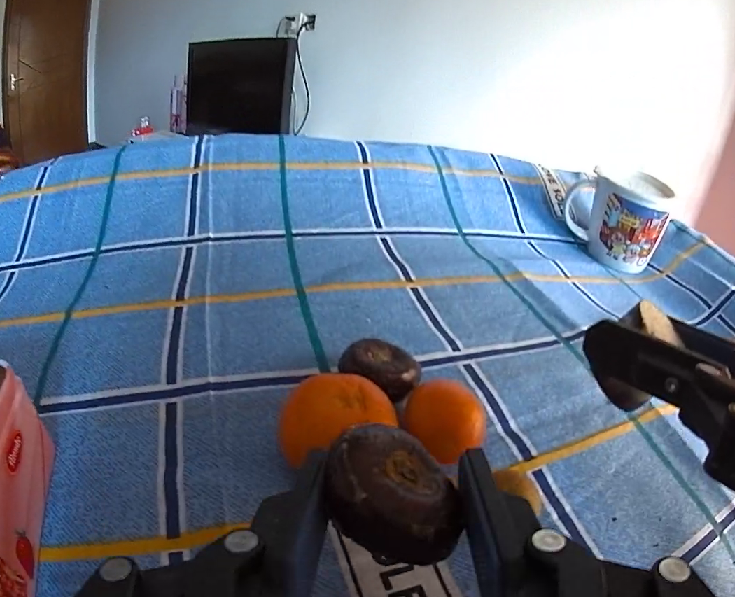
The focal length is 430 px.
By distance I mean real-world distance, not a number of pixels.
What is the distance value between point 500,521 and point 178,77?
100.87 inches

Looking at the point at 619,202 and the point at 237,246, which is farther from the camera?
the point at 619,202

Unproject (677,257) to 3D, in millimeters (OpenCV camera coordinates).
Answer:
(349, -59, 392)

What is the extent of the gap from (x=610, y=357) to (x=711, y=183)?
1.098 metres

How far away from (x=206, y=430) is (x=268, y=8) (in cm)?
196.6

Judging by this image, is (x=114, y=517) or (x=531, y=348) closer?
(x=114, y=517)

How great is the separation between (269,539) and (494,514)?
0.048 metres

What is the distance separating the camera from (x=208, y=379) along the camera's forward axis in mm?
195

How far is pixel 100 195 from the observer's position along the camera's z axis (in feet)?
1.012

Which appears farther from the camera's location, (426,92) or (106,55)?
(106,55)

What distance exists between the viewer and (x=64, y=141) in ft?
10.432

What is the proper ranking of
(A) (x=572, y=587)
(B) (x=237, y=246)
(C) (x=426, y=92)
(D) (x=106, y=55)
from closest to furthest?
(A) (x=572, y=587)
(B) (x=237, y=246)
(C) (x=426, y=92)
(D) (x=106, y=55)

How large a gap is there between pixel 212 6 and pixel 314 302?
231.7cm

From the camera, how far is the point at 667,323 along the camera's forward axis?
0.139 metres

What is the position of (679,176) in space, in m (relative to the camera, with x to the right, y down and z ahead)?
(0.796, -0.351, 0.868)

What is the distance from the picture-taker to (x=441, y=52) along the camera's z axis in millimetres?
1187

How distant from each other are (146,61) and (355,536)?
3246mm

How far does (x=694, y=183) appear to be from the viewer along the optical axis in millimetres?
845

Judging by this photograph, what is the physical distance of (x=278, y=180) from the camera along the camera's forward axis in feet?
1.187

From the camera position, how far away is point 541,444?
7.27 inches

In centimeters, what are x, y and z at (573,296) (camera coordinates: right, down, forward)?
(16.6, -0.5, 31.9)

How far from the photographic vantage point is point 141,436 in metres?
0.162

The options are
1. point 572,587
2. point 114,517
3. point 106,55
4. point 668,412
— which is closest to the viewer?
point 572,587
